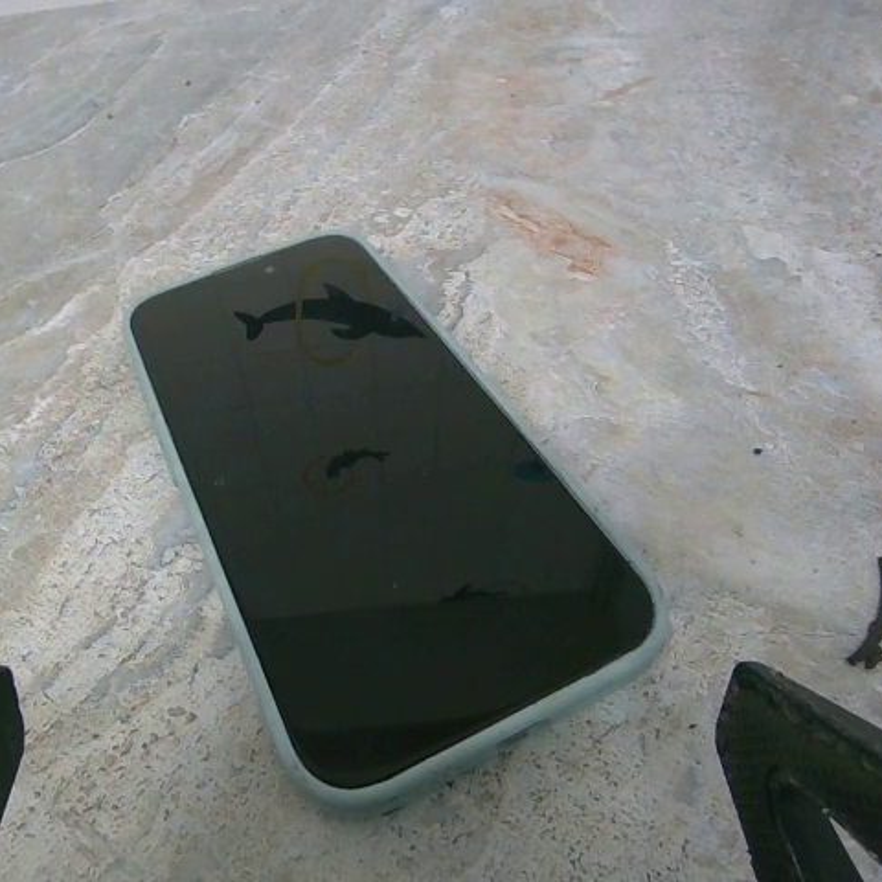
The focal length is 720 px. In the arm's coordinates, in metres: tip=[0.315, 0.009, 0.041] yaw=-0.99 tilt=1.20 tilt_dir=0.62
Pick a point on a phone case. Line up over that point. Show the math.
Phone case: at (388, 794)
Going straight down, the gripper lands at: (387, 769)
Gap right in the image ≈ 0.000 m
Gap up in the image ≈ -0.004 m
Image right, in the arm's axes = (cos(yaw), sin(yaw)) = (cos(-0.99), sin(-0.99)) = (0.549, -0.836)
Image up, in the arm's axes = (-sin(yaw), cos(yaw)) = (0.836, 0.549)
Move = gap right × image right + gap up × image up = 0.000 × (0.549, -0.836) + (-0.004) × (0.836, 0.549) = (-0.003, -0.002) m
Target = tip + move = (0.315, 0.009) + (-0.003, -0.002) = (0.312, 0.007) m
Distance to move = √((-0.003)² + (-0.002)²) = 0.004 m
Lined up to begin with (within 0.02 m)? 0.004 < 0.02, so yes
